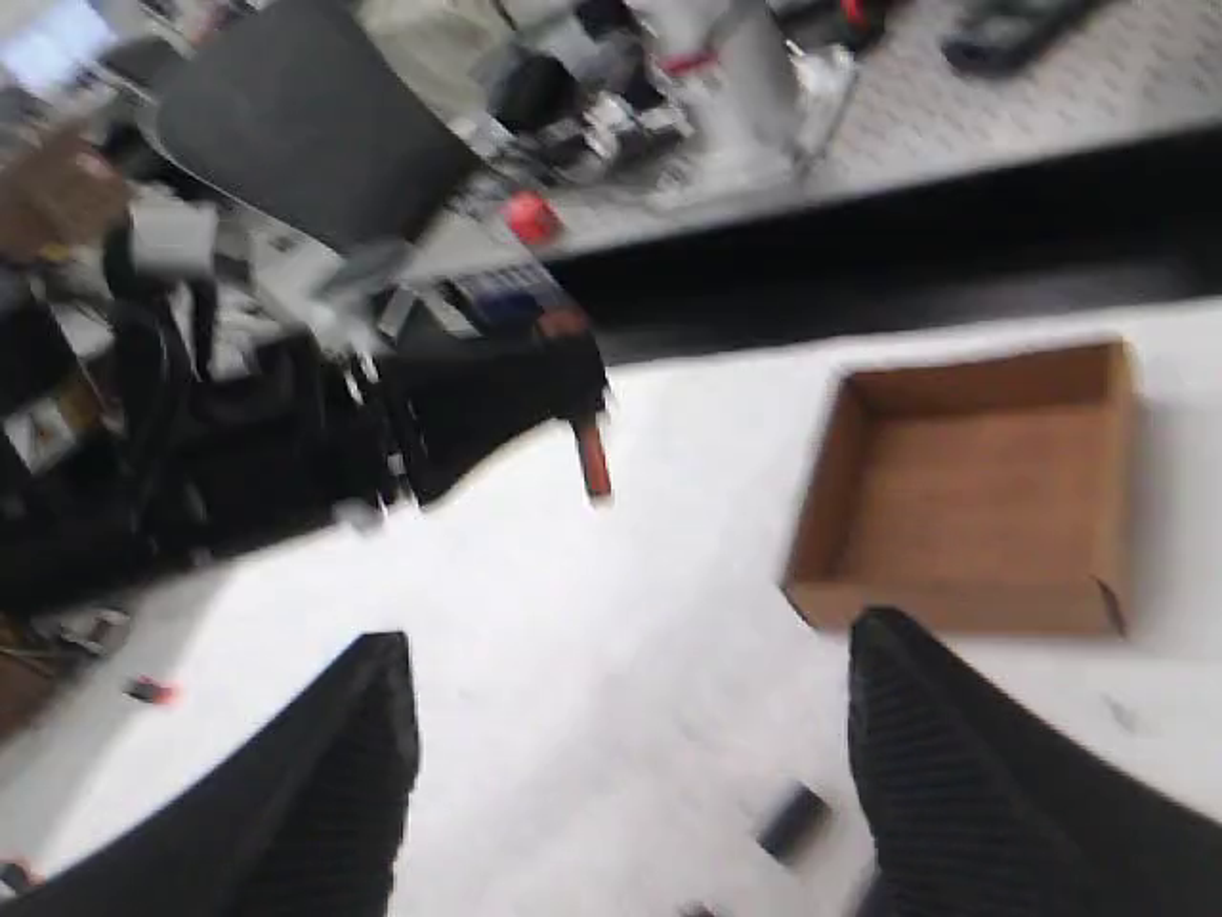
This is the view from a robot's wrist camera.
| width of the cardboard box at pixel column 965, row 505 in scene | 0.16 m |
